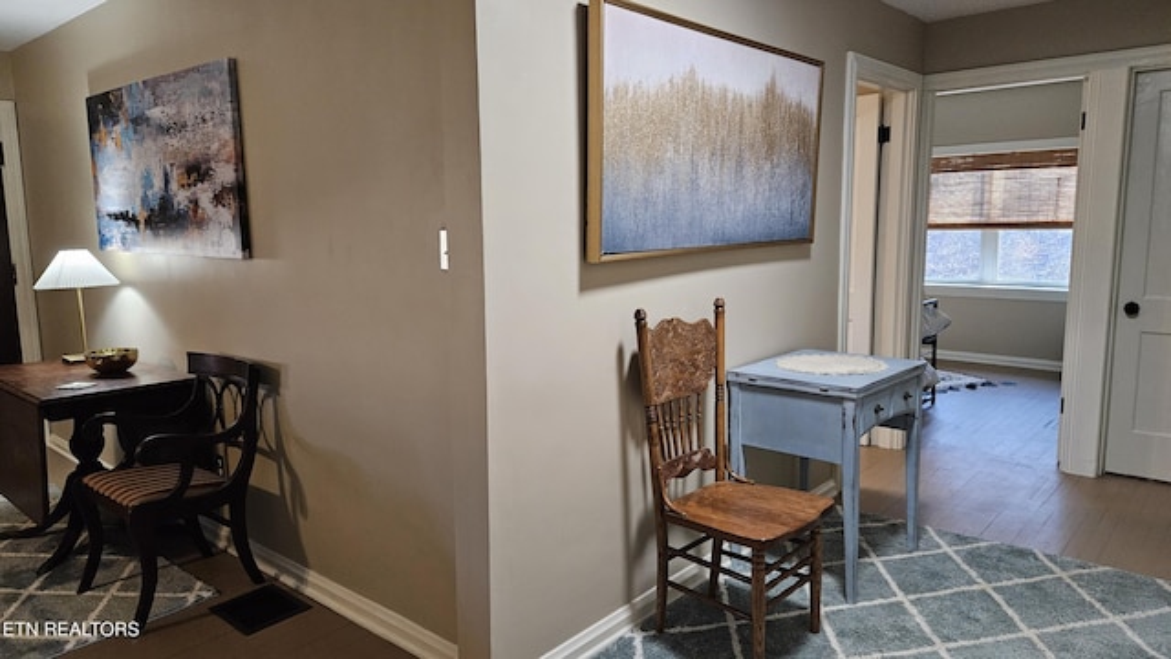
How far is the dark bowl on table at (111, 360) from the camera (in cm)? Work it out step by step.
Edge pixels: (86, 364), (137, 360)
Actual span ≈ 21.2 cm
Span in pixels = √((137 − 86)² + (364 − 360)²) = 51 px
Focal length ≈ 790 px
Distance from the camera = focal length × actual span / span in pixels = 790 × 21.2 / 51 = 328.4 cm
